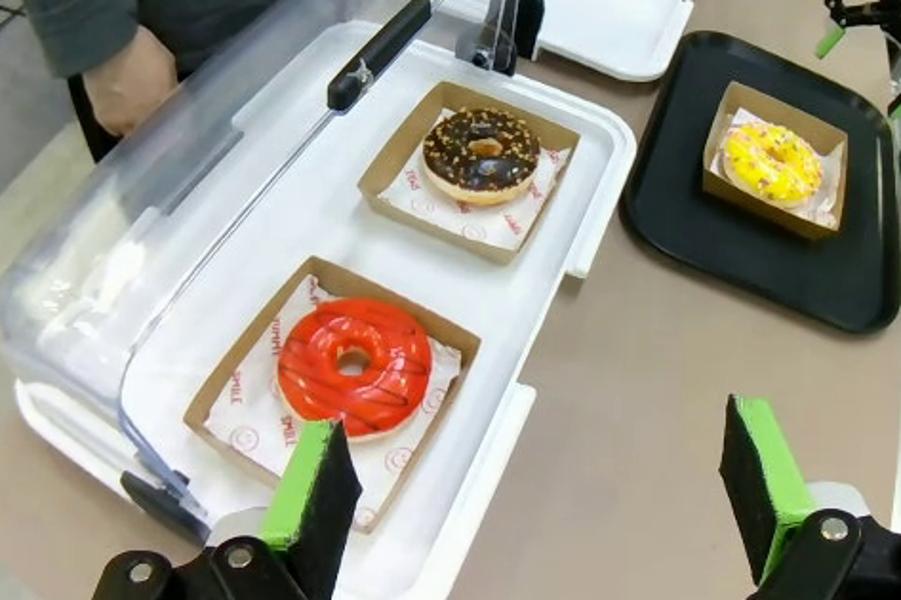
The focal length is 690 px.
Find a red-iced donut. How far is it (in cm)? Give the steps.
Pixel: (374, 399)
Opposite edges: (286, 339), (425, 390)
Size in the image = sqrt((425 - 286)^2 + (390 - 339)^2) = 148 px
Physical size: about 9.2 cm
Depth = focal length * physical size / size in the image = 690 * 9.2 / 148 = 42.9 cm
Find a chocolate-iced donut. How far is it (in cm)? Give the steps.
Pixel: (480, 151)
Opposite edges: (423, 157), (538, 157)
Size in the image = 538 - 423 = 115 px
Physical size: about 9.1 cm
Depth = focal length * physical size / size in the image = 690 * 9.1 / 115 = 54.6 cm
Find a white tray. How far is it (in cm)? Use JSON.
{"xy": [399, 568], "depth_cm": 35.9}
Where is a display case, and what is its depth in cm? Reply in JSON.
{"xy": [124, 303], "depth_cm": 27.5}
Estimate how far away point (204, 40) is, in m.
0.595
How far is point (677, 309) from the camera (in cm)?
50.8
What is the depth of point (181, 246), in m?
0.291
